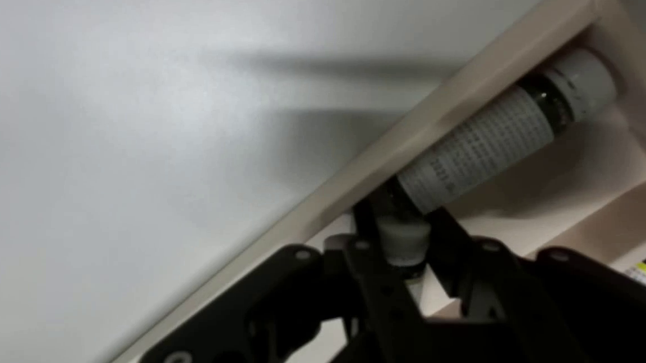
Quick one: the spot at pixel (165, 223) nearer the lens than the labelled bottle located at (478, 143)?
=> No.
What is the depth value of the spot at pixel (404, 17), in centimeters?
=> 14.2
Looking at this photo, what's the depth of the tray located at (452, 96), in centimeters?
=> 13.7
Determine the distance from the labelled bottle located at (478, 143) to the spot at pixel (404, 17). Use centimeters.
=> 5.1
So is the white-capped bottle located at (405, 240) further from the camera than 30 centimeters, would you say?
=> No.
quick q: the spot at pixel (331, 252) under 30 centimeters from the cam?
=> Yes.
